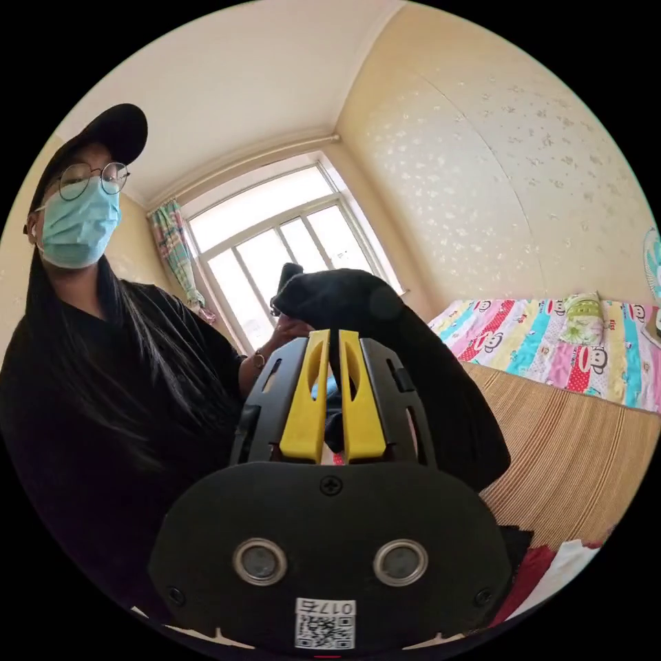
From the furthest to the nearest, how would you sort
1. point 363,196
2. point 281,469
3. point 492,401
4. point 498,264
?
1. point 363,196
2. point 498,264
3. point 492,401
4. point 281,469

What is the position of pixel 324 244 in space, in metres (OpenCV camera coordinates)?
(-0.088, -1.013, 1.967)

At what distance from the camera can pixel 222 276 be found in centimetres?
177.8

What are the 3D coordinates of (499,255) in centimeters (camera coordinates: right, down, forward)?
(118.5, -57.8, 99.8)

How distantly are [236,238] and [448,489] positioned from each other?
7.599 feet

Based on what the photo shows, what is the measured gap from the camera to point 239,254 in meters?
1.80

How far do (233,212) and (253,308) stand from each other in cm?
117.8

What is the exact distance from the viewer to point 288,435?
0.208 feet

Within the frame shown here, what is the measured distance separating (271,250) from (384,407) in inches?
83.74

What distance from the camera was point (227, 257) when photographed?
1.78 metres

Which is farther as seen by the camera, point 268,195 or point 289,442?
point 268,195

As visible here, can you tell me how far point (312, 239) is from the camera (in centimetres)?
192.8

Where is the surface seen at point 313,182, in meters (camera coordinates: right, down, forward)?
(-0.232, -1.881, 1.907)

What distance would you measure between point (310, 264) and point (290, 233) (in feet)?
1.39

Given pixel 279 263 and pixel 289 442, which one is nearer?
pixel 289 442

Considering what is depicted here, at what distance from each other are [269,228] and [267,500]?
226.6cm

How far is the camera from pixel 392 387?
3.19 inches

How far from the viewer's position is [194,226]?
169.2cm

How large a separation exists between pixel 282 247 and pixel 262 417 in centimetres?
211.8

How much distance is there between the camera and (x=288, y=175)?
184.6cm

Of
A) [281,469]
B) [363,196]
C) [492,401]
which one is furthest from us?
[363,196]

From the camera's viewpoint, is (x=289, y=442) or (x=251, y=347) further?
(x=251, y=347)

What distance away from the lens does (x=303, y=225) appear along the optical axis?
6.276 ft
